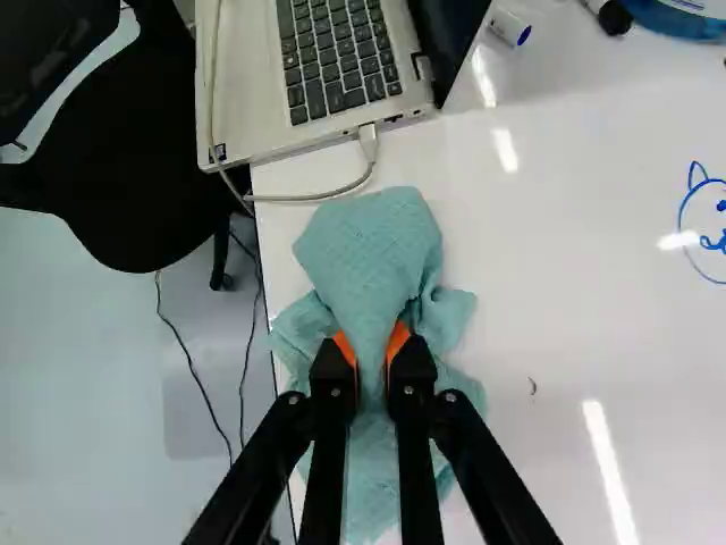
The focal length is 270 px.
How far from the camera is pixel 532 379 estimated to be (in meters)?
0.191

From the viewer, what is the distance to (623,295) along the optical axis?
0.192 m

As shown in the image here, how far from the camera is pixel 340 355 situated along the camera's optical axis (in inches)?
5.16

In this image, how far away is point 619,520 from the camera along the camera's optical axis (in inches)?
6.63

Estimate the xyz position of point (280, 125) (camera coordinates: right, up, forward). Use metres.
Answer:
(-0.085, 0.145, 0.247)

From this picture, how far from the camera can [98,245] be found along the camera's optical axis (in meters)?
0.548

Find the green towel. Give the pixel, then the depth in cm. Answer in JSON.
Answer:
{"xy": [373, 243], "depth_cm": 15.9}

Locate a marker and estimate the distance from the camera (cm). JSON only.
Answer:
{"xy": [509, 27], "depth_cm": 23.2}

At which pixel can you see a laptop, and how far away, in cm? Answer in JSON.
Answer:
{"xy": [342, 68], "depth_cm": 24.5}

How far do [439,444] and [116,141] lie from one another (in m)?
0.751

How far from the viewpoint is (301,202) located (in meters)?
0.242

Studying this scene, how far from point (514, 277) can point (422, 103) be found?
16.2cm

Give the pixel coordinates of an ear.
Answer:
(698, 176)

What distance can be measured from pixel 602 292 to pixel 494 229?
0.088 metres

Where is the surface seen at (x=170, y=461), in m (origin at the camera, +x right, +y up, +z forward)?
(-0.775, -0.682, 1.018)

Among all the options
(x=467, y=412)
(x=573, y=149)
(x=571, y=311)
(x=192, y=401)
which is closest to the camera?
(x=467, y=412)

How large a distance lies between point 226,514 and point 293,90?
0.995ft

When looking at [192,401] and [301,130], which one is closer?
[301,130]

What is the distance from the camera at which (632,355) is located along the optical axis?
0.605ft

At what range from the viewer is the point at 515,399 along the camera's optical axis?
0.191 meters

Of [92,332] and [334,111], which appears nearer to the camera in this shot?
[334,111]
